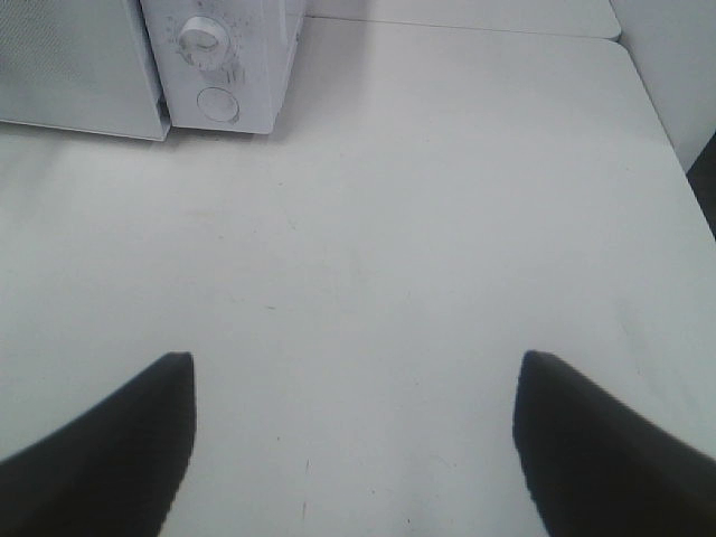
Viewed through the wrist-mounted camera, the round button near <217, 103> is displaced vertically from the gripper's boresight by 0.6 inches up.
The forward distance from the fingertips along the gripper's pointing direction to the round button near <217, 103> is 16.0 inches.
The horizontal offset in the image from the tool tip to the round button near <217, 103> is 4.5 inches left.
